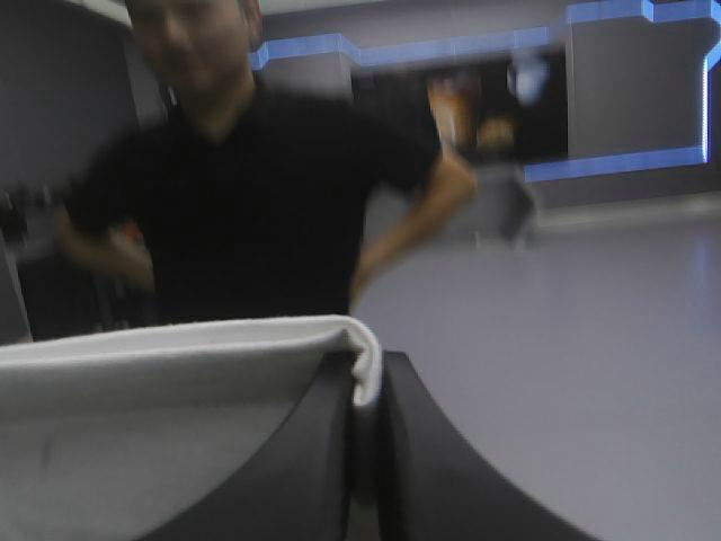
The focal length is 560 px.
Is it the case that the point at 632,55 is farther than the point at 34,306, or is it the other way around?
the point at 632,55

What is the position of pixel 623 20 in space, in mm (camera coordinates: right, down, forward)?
(2164, -1831, 4604)

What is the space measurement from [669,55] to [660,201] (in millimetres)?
1200

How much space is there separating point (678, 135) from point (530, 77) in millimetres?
1339

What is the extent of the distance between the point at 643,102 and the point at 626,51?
1.456ft

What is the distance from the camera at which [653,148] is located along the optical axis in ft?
15.641

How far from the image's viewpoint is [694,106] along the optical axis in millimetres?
4669

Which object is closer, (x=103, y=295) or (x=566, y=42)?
(x=103, y=295)

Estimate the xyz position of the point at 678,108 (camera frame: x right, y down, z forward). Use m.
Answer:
(2.666, -1.131, 4.691)

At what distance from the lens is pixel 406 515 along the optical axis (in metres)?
0.067

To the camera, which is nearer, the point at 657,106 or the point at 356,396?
the point at 356,396

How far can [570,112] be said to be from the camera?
15.660 feet

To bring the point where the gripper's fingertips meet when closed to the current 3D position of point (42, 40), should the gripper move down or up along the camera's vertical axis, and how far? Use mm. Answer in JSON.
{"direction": "up", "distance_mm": 1439}

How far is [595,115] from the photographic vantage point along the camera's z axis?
476.5cm

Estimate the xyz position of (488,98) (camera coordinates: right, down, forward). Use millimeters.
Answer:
(1110, -1253, 4804)

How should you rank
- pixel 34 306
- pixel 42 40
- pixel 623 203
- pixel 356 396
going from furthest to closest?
pixel 623 203, pixel 42 40, pixel 34 306, pixel 356 396

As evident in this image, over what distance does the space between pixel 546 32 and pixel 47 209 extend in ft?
13.077

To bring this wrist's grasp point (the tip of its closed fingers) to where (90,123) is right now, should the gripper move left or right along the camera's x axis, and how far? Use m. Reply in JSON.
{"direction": "left", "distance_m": 2.077}

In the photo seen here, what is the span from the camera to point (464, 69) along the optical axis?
187.95 inches

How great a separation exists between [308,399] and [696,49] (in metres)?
5.505

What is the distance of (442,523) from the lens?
6.2 cm

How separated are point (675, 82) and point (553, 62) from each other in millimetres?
1004

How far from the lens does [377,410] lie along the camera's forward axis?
0.101 meters

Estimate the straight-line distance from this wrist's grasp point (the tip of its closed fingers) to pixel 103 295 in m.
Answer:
2.226

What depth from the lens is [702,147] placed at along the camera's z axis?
4.701 meters

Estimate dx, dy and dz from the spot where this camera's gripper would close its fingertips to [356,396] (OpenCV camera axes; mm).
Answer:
(-2, -4, -20)

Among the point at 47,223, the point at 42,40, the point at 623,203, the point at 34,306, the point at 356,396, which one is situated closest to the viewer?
the point at 356,396
